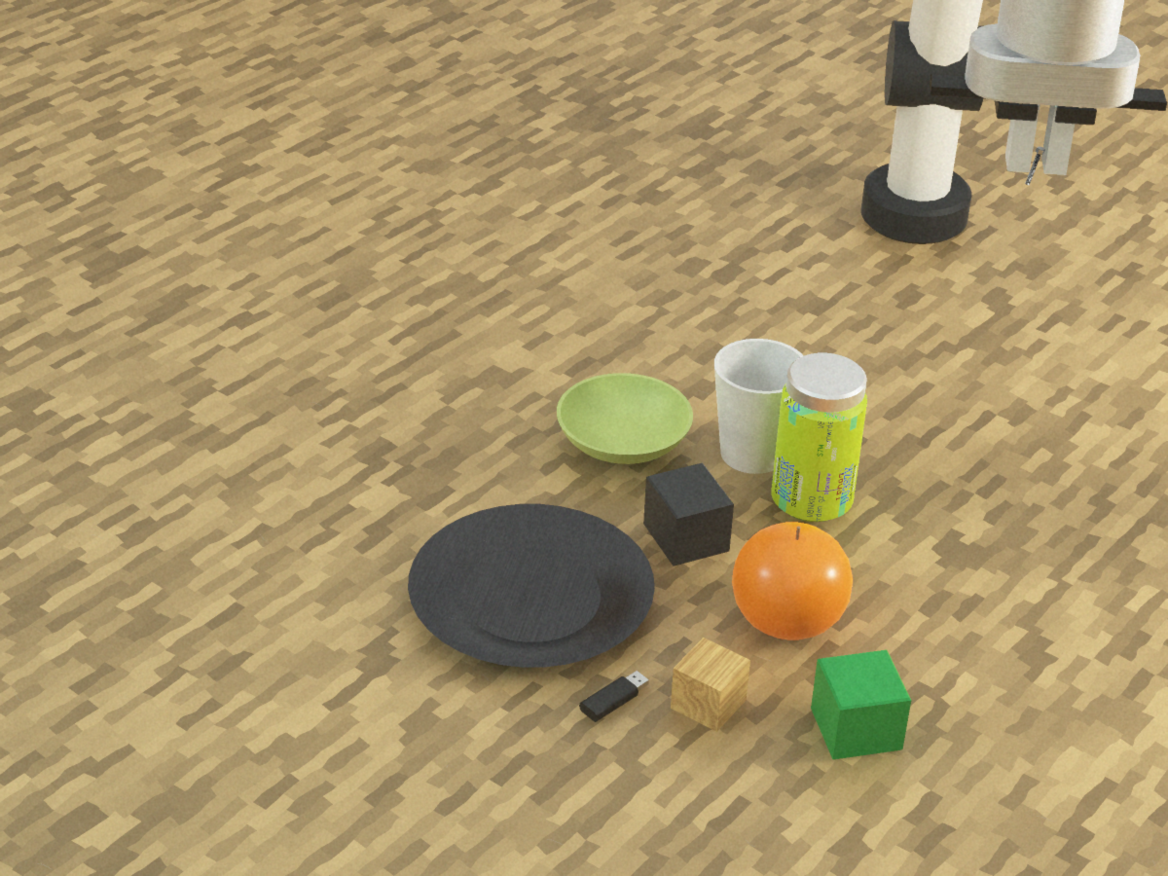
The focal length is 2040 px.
Does the cube at pixel (x=710, y=684) appear closer to the camera than the point at (x=1007, y=306) in this picture?
A: Yes B: No

A

Does the point at (x=880, y=873) appear closer to the camera than the block at pixel (x=688, y=514) in this picture?
A: No B: Yes

B

The cup at pixel (x=750, y=401) is how far from the camera?
A: 0.70 m B: 1.51 m

B

Can you tell if the point at (x=397, y=229) is closer to the camera than the plate at pixel (x=530, y=585)?
A: No B: Yes

A

camera to the point at (x=577, y=213) longer than camera to the point at (x=761, y=398)?
A: Yes B: No

A

